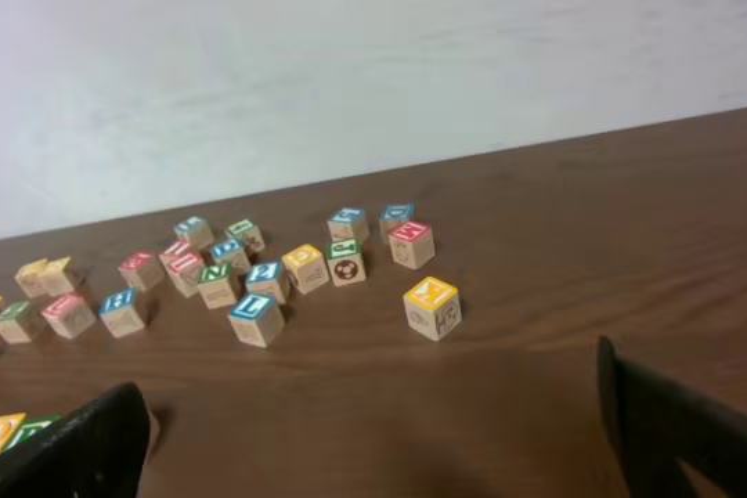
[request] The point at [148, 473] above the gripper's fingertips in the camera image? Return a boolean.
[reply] False.
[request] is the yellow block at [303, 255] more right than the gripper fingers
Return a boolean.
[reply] False
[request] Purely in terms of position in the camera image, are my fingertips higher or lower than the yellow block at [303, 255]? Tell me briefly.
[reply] The fingertips are lower in the camera image.
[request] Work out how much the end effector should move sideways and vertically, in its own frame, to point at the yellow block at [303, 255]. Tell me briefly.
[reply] Shift 5.3 cm left and 10.5 cm down.
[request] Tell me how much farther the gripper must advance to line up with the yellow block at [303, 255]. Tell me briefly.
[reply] Close to 29.7 cm.
